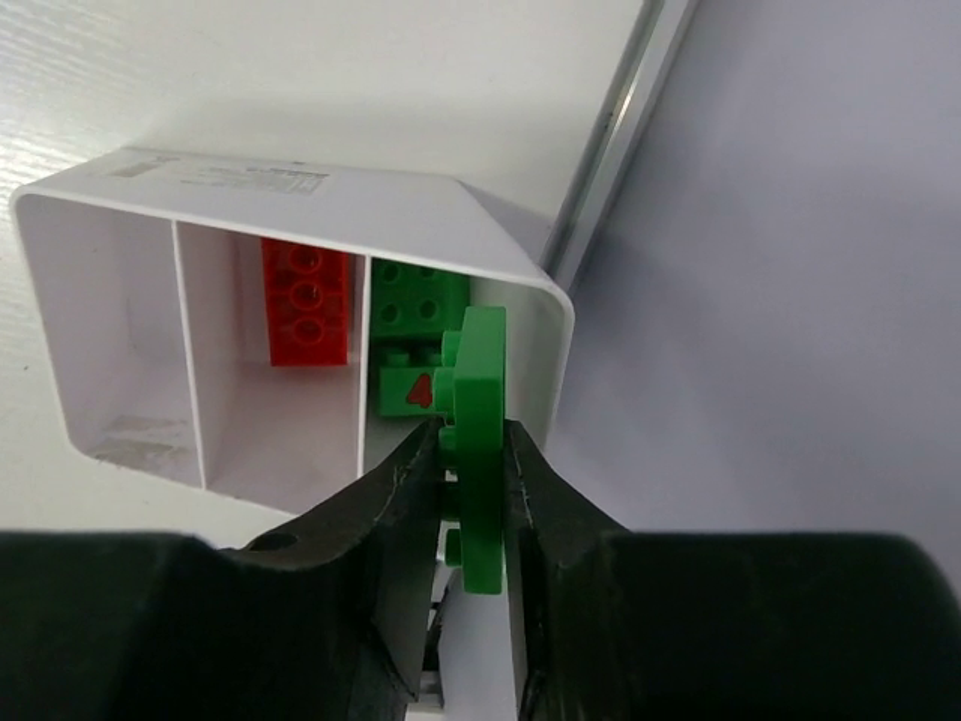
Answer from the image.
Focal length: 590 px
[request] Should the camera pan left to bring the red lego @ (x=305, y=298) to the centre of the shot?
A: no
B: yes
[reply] B: yes
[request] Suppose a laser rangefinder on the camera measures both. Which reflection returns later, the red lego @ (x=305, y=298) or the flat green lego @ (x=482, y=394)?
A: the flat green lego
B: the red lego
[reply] B: the red lego
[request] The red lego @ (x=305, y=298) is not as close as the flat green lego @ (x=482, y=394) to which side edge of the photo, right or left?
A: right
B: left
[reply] A: right
